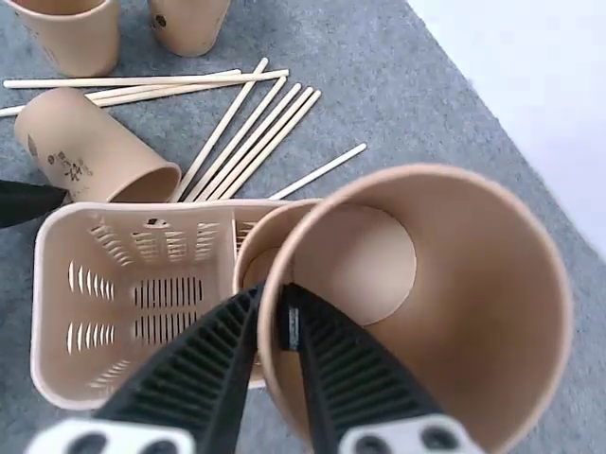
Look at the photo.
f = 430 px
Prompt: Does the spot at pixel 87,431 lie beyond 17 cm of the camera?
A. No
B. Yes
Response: A

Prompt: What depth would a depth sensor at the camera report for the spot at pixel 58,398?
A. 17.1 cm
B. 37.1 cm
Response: A

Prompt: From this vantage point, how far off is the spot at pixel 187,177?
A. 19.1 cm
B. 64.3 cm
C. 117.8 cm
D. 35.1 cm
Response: D

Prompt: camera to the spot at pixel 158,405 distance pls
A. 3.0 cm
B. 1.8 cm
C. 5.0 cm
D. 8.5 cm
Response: D

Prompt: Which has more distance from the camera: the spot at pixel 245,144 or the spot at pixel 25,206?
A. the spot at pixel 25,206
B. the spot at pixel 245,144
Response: B

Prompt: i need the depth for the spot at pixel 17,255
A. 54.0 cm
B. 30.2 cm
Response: B

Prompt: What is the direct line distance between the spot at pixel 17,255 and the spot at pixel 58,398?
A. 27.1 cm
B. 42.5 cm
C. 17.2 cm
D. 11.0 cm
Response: C

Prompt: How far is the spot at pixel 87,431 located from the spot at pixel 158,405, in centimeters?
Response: 1.4 cm

